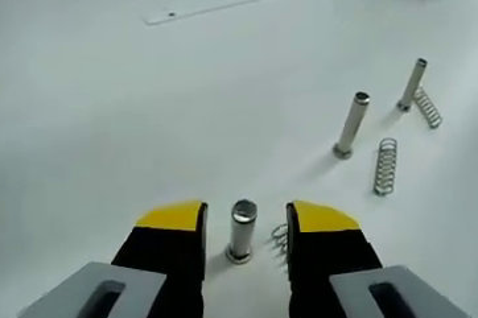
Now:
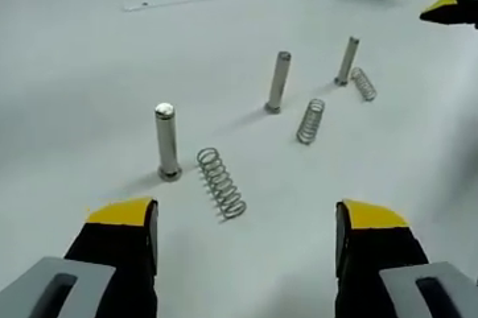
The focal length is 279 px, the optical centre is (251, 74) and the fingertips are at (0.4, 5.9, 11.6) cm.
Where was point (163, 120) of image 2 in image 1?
[241, 224]
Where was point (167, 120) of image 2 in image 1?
[246, 224]
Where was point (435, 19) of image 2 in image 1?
out of view
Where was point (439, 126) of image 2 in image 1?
out of view
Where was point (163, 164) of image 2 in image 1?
[233, 247]
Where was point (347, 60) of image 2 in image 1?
[413, 83]
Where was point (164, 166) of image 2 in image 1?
[234, 249]
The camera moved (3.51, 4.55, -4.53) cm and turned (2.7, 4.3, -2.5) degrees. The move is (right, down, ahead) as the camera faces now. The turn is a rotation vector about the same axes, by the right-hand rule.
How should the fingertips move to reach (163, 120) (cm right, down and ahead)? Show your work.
Match in image 1: (241, 224)
Lens distortion: too large to triangulate
Depth ≈ 15.2 cm
Right of the camera ≈ -5.1 cm
Down from the camera ≈ 2.6 cm
Offset = (right, down, depth) - fingertips = (-5.1, 2.6, 15.2) - (0.4, 5.9, 11.6) = (-5.5, -3.3, 3.6) cm
Between the fingers? no
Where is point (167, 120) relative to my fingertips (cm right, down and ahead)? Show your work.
Match in image 1: (246, 224)
Lens distortion: too large to triangulate
Depth ≈ 15.2 cm
Right of the camera ≈ -4.8 cm
Down from the camera ≈ 2.6 cm
Offset = (right, down, depth) - fingertips = (-4.8, 2.6, 15.2) - (0.4, 5.9, 11.6) = (-5.2, -3.3, 3.6) cm
Between the fingers? no
